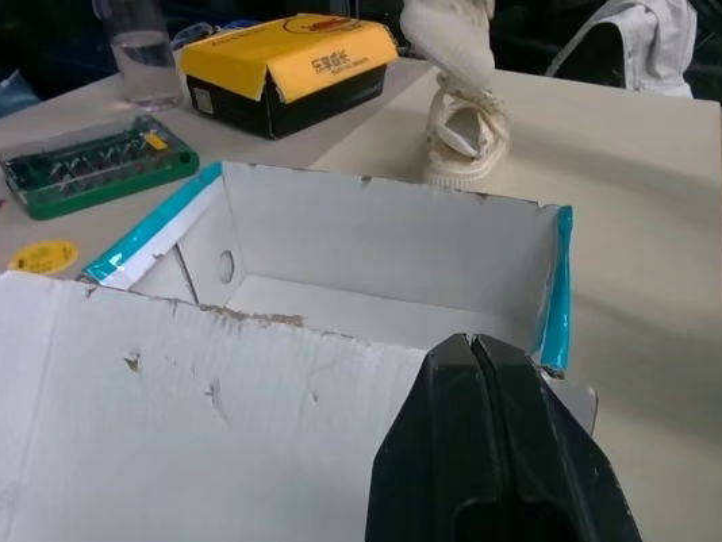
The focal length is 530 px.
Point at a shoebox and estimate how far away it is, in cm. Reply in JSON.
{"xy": [275, 77], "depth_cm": 50.3}
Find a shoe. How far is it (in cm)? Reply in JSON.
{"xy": [468, 127], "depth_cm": 46.2}
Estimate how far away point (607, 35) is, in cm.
83.5
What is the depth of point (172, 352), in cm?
21.1
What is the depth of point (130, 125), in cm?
50.9
